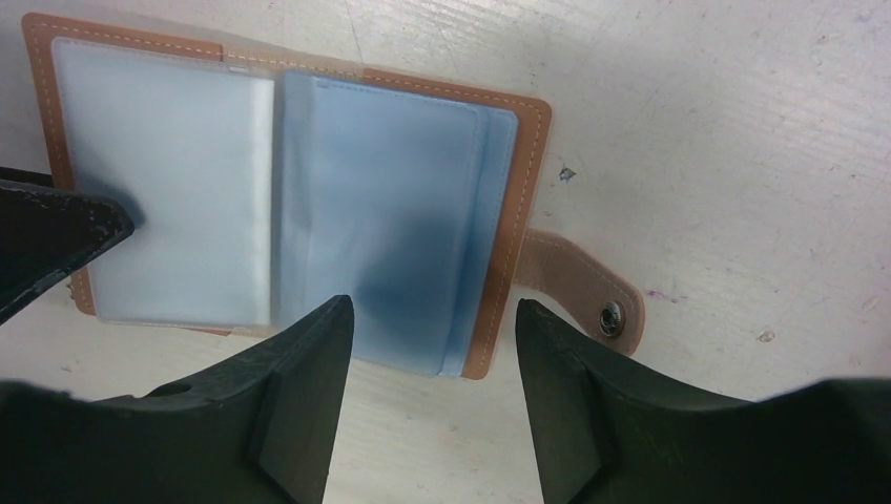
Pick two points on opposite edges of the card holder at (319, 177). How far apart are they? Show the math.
Physical span ≈ 18.7 cm
Edges: (51, 161), (583, 251)
Span in pixels = sqrt((583 - 51)^2 + (251 - 161)^2) = 540 px
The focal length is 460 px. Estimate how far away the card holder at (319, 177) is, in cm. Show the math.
Distance from the camera = focal length * physical span / span in pixels = 460 * 18.7 / 540 = 15.9 cm
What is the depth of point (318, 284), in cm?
16.0
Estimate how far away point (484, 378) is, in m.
0.180
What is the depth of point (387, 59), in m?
0.139
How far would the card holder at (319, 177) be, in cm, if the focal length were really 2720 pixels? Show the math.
Distance from the camera = focal length * physical span / span in pixels = 2720 * 18.7 / 540 = 94.2 cm
